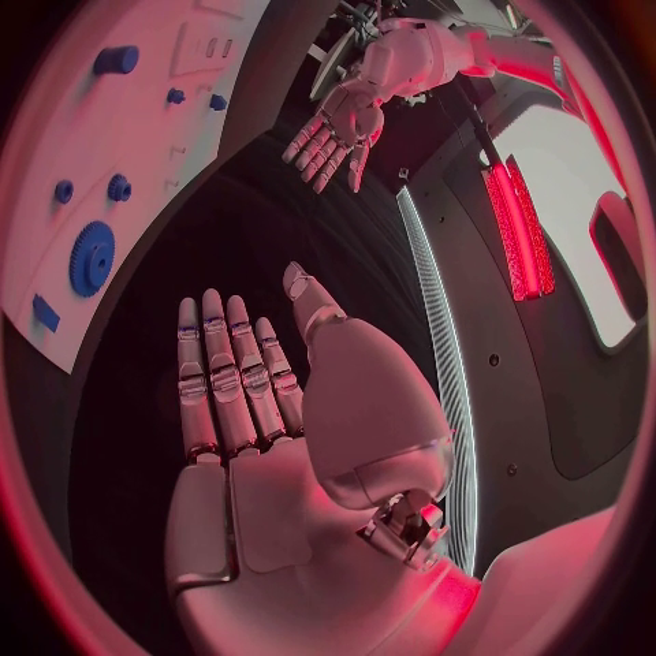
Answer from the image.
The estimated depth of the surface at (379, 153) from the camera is 2.090 meters.
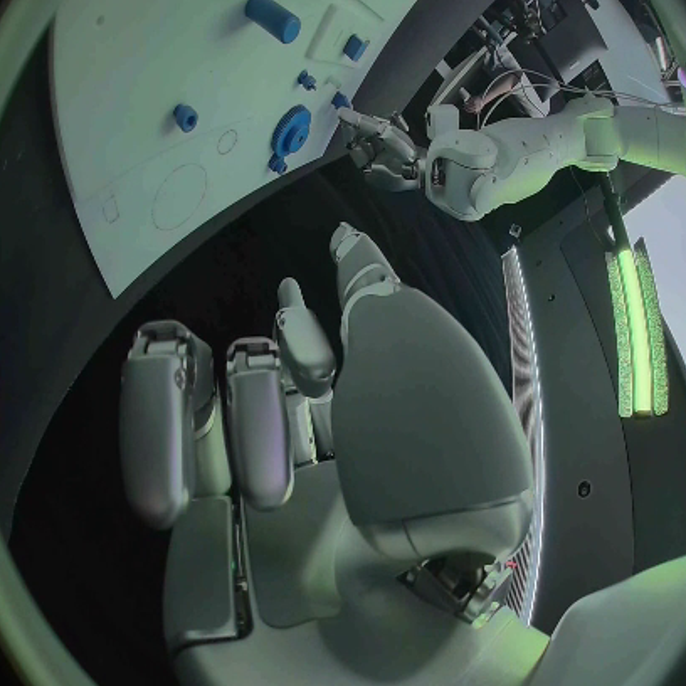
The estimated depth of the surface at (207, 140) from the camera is 0.148 meters.
